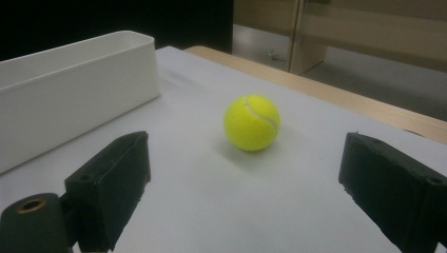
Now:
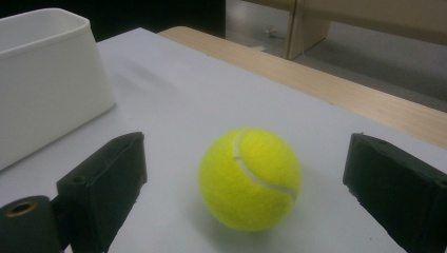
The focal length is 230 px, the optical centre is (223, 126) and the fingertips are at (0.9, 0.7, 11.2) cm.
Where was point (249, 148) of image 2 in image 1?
[252, 100]
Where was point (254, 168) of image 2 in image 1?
[254, 108]
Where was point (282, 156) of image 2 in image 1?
[269, 105]
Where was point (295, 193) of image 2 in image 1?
[276, 125]
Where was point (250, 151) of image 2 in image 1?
[252, 101]
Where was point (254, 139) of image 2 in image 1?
[254, 97]
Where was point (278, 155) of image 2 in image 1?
[267, 104]
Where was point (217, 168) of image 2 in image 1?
[235, 110]
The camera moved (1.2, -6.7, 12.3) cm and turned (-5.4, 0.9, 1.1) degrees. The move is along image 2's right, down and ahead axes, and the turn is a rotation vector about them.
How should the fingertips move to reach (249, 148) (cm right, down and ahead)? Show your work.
In image 1: (252, 100)
Lens distortion: small
With the camera's turn undone = (252, 100) rotated by (5.4, -0.9, -1.1) degrees = (248, 77)
Shift in y = 77 - 148 = -71 px
Pixels from centre = 77 - 126 = -49 px
Depth = (focal length × move down - pixels from centre × move ahead) / shift = (230 × (-6.7) - (-49) × 12.3) / (-71) = (-1541 - (-602.7)) / (-71) = -938.3 / (-71) = 13.2 cm
Right of the camera = (x - centre x) × depth / focal length = (249 - 223) × 13.2 / 230 = 1.5 cm
Down from the camera = (y - centre y) × depth / focal length = (148 - 126) × 13.2 / 230 = 1.3 cm
Offset = (right, down, depth) - fingertips = (1.5, 1.3, 13.2) - (0.9, 0.7, 11.2) = (0.6, 0.6, 2.0) cm
Between the fingers? no
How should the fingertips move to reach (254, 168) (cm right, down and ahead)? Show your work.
In image 1: (254, 108)
Lens distortion: small
With the camera's turn undone = (254, 108) rotated by (5.4, -0.9, -1.1) degrees = (250, 85)
Shift in y = 85 - 168 = -83 px
Pixels from centre = 85 - 126 = -41 px
Depth = (focal length × move down - pixels from centre × move ahead) / shift = (230 × (-6.7) - (-41) × 12.3) / (-83) = (-1541 - (-504.3)) / (-83) = -1036.7 / (-83) = 12.5 cm
Right of the camera = (x - centre x) × depth / focal length = (254 - 223) × 12.5 / 230 = 1.7 cm
Down from the camera = (y - centre y) × depth / focal length = (168 - 126) × 12.5 / 230 = 2.3 cm
Offset = (right, down, depth) - fingertips = (1.7, 2.3, 12.5) - (0.9, 0.7, 11.2) = (0.8, 1.6, 1.3) cm
Between the fingers? no
